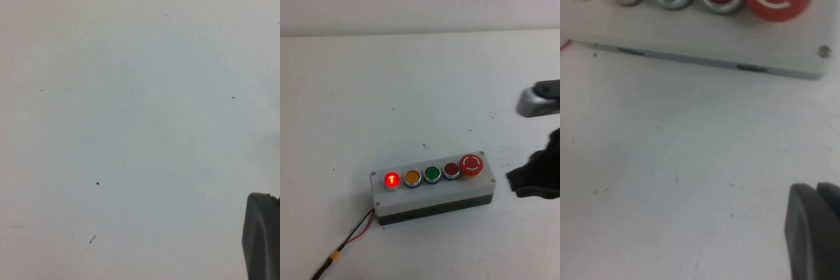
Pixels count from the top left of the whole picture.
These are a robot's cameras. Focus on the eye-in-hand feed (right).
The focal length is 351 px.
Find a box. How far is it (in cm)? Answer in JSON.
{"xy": [687, 35], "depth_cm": 23.6}
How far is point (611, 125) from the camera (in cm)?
32.6
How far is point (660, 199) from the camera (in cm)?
31.1
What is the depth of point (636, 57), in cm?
31.9
